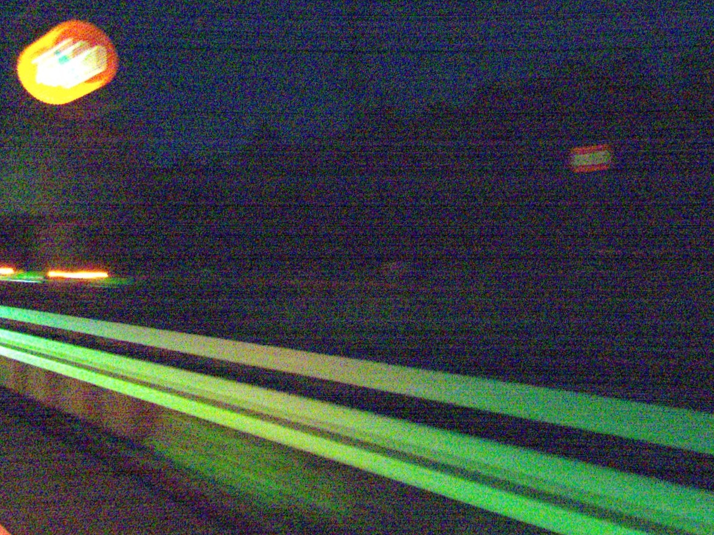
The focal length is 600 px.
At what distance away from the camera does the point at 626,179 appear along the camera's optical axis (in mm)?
27124

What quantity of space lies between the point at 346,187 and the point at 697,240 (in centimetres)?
2125

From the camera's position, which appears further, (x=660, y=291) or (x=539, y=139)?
(x=539, y=139)

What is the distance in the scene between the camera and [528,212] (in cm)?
2899

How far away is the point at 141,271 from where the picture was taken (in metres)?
57.5

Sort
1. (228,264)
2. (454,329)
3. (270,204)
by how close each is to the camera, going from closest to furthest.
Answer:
(454,329)
(270,204)
(228,264)

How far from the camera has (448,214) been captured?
3321 cm

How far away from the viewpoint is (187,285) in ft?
144

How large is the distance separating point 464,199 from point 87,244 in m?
51.1

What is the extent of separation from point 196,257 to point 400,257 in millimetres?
21824

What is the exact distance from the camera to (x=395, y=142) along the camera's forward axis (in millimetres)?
38836

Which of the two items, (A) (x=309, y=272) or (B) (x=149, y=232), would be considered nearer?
(A) (x=309, y=272)

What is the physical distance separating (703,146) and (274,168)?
30.1m

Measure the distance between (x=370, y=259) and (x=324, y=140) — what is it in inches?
463

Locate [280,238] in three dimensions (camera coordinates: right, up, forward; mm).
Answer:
(-5509, 2047, 44038)

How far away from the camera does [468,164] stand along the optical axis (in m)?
34.3

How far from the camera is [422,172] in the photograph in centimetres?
3529

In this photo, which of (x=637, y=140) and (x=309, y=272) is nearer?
(x=637, y=140)

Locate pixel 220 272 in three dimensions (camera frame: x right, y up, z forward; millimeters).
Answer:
(-10513, -327, 47789)

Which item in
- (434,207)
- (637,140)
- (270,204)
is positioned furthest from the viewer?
(270,204)

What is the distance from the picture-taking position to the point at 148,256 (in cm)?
5741

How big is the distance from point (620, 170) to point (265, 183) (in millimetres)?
24142

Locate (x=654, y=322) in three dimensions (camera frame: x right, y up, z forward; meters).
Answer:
(8.91, -1.62, 17.26)
